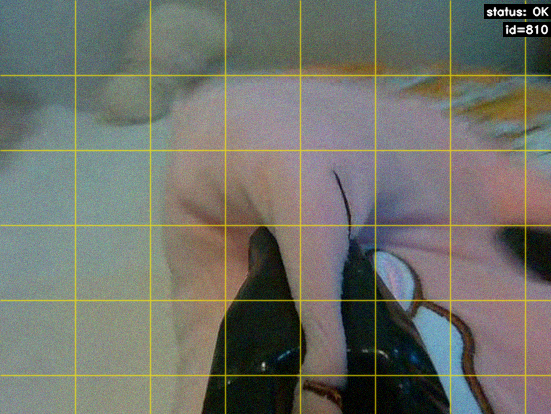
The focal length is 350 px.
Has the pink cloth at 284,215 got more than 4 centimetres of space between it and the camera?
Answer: yep
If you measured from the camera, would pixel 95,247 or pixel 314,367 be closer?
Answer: pixel 314,367
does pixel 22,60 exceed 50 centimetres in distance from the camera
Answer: yep
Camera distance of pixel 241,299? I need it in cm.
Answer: 6 centimetres
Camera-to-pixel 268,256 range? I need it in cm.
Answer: 7 centimetres
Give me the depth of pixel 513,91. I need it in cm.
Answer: 91 centimetres
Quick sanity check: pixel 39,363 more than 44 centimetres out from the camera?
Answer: nope
